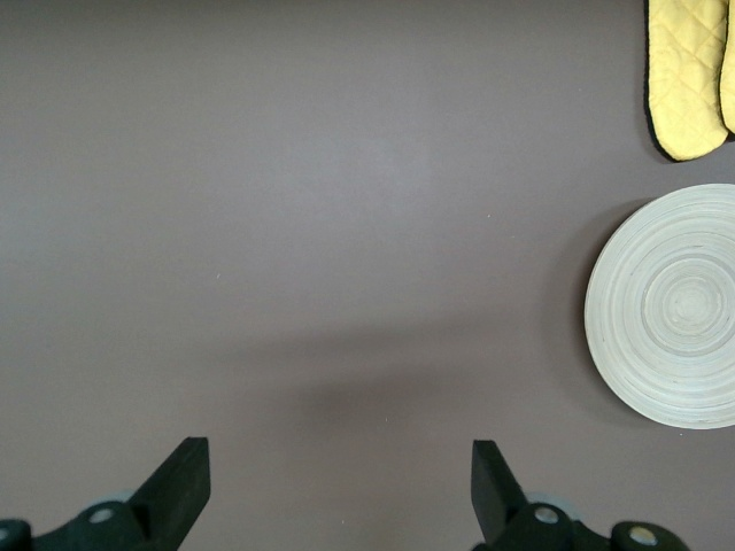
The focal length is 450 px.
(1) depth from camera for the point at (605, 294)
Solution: It's roughly 541 millimetres from the lens.
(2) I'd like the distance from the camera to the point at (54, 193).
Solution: The camera is 544 millimetres from the point at (54, 193).
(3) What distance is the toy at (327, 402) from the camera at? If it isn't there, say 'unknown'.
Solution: unknown
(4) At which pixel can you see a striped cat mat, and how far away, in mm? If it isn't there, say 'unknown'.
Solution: unknown
